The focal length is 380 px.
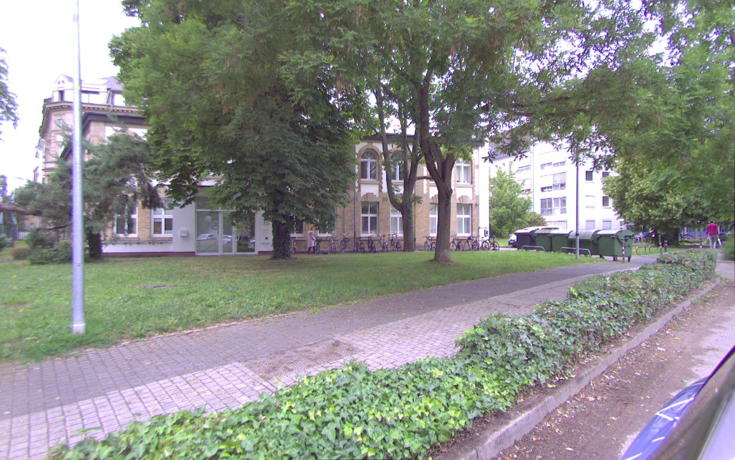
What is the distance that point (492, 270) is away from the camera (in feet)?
37.0

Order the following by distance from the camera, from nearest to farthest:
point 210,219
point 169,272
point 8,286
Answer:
point 8,286 → point 169,272 → point 210,219

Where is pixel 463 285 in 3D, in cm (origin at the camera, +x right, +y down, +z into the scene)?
(233, 135, 882)

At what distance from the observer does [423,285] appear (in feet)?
29.1

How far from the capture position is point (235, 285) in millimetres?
8725

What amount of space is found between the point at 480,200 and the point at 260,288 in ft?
72.7

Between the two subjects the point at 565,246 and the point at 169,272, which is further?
the point at 565,246

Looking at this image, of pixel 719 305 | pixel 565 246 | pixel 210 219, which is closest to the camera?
pixel 719 305

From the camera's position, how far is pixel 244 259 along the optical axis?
17.6 m

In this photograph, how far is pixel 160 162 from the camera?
1569 centimetres

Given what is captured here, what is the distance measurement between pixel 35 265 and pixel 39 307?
11519 millimetres

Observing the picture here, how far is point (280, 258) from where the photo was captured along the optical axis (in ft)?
54.2

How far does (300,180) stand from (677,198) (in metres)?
32.5

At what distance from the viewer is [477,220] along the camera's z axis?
90.2 feet

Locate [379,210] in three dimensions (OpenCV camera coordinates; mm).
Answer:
(1125, -967, 25710)

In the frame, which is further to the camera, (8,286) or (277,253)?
(277,253)

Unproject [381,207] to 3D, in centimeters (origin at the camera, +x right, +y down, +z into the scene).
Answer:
(129, -119, 2570)

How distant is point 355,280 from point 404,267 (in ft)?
10.5

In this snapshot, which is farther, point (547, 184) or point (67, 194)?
point (547, 184)

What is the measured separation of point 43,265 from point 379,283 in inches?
572

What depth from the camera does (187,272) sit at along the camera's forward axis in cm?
1214

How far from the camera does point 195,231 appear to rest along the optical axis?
826 inches

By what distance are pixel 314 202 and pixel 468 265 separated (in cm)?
552
